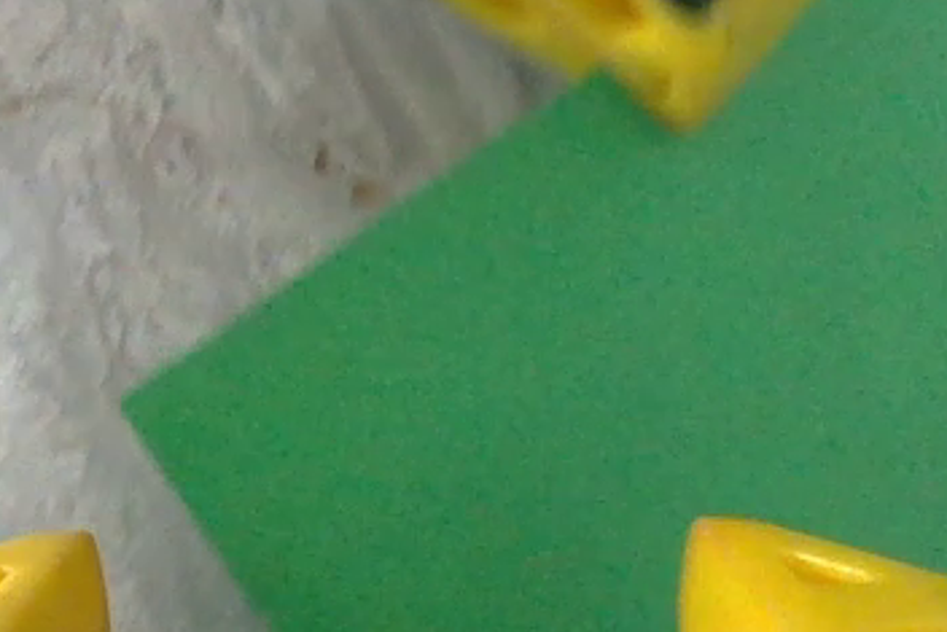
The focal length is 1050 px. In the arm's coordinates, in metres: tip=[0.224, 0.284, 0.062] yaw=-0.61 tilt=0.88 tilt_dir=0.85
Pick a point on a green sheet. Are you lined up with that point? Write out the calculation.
Green sheet: at (883, 313)
Spot straight below the gripper: (371, 592)
Gap right in the image ~ 0.071 m
Gap up in the image ~ 0.034 m
Image right, in the arm's axes = (cos(yaw), sin(yaw)) = (cos(-0.61), sin(-0.61)) = (0.820, -0.573)
Image up, in the arm's axes = (-sin(yaw), cos(yaw)) = (0.573, 0.820)
Move = gap right * image right + gap up * image up = 0.071 * (0.820, -0.573) + 0.034 * (0.573, 0.820) = (0.078, -0.013) m
Goal = tip + move = (0.224, 0.284) + (0.078, -0.013) = (0.302, 0.271) m
Distance to move = sqrt(0.078**2 + (-0.013)**2) = 0.079 m
Lined up (within 0.02 m)? 0.079 >= 0.02, so no
